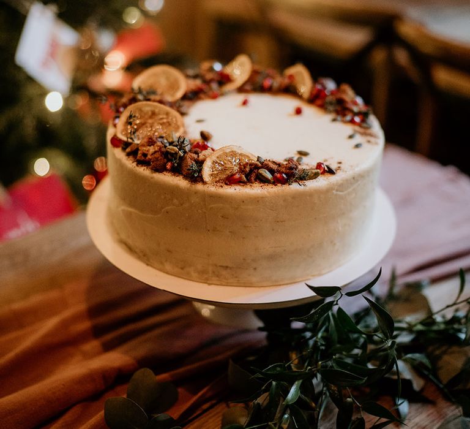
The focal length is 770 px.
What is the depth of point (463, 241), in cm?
84.5
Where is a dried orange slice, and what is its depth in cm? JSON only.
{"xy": [148, 121], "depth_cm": 70.2}
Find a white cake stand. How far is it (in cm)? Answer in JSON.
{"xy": [240, 298], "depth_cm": 64.5}
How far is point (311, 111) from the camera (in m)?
0.761
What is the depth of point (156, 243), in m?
0.671
